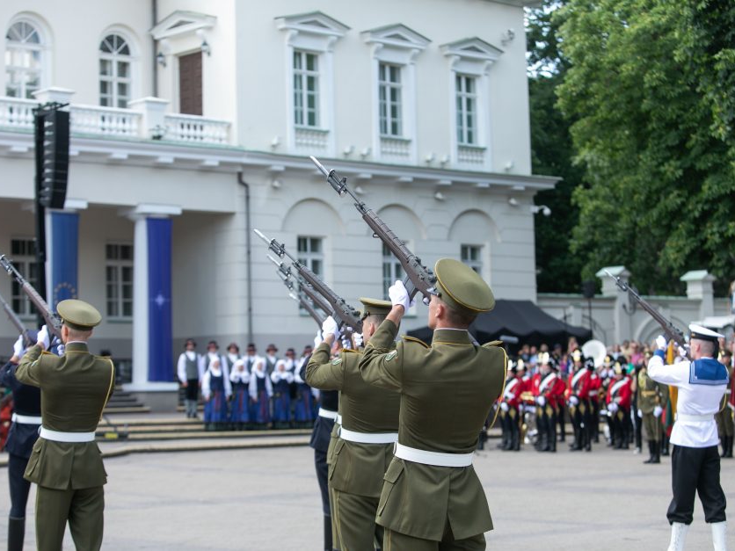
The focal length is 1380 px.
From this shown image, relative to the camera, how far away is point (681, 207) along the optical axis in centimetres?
3407

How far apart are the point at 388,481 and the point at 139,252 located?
2488 centimetres

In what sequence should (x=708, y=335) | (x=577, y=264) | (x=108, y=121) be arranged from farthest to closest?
(x=577, y=264), (x=108, y=121), (x=708, y=335)

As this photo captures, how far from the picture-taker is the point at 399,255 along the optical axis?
29.7 ft

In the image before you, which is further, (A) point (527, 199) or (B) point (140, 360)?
(A) point (527, 199)

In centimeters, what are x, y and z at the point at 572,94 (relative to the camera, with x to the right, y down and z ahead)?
(546, -482, 3665)

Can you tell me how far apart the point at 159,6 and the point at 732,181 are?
14.8 metres

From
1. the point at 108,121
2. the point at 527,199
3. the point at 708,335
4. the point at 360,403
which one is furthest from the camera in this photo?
the point at 527,199

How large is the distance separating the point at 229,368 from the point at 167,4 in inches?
407

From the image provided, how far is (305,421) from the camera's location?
30.6 meters

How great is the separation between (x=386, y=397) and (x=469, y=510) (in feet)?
7.91

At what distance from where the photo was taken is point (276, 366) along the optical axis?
98.2 feet

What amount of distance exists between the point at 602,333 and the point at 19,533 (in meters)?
27.9

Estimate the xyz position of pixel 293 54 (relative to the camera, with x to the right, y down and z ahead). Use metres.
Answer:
(-1.83, -5.47, 33.99)

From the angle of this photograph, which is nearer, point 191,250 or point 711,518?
point 711,518

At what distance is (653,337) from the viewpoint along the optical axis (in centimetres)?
3807

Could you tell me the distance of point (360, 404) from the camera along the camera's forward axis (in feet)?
31.7

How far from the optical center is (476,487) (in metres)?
7.42

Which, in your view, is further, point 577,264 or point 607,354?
point 577,264

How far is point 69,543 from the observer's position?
13253 mm

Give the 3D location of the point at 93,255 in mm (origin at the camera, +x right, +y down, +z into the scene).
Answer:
(-6747, -498, 33908)

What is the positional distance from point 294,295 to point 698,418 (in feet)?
13.8

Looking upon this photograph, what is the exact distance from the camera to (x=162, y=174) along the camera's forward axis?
3193cm
